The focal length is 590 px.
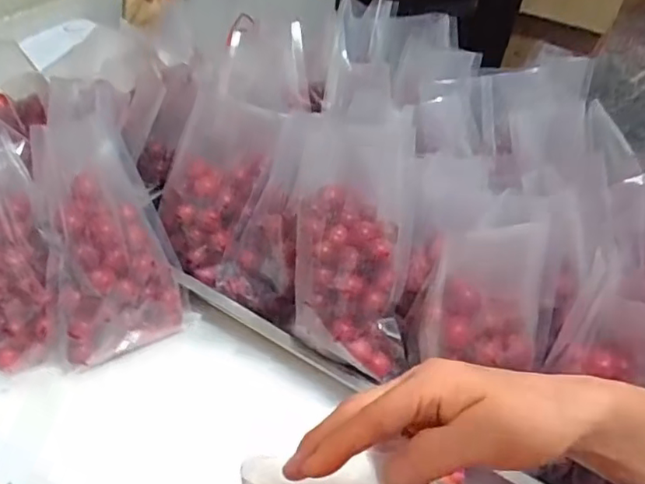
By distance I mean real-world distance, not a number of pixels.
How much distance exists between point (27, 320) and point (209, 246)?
0.176 m

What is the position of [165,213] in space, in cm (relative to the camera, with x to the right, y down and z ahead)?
(-15.7, -2.8, 57.9)

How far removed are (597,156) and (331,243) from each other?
0.247 metres

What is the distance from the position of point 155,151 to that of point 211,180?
5.63 inches

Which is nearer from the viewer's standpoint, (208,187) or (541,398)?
(541,398)

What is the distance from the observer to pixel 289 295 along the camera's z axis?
1.759ft

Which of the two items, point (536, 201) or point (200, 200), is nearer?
point (536, 201)

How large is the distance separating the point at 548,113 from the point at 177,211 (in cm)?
36.7

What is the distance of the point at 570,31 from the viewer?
6.801ft

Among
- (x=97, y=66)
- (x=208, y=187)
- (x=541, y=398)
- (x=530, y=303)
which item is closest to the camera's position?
(x=541, y=398)

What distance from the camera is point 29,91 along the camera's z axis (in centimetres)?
58.2

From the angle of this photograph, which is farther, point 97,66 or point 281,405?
point 97,66

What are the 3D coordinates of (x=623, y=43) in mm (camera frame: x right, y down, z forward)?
(1113, -733, 2257)

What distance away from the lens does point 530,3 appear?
5.936 feet

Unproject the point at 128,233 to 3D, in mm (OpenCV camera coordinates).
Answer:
(-171, -7, 508)

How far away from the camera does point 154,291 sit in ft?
1.728

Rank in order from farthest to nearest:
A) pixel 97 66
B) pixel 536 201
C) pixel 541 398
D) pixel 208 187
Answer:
pixel 97 66
pixel 208 187
pixel 536 201
pixel 541 398

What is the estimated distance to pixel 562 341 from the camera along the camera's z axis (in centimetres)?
45.6

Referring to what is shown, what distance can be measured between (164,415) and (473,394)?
13.83 inches

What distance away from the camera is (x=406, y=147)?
1.582 feet

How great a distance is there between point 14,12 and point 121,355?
80.7cm

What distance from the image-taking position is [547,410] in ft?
0.888

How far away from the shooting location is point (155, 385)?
53.6 centimetres
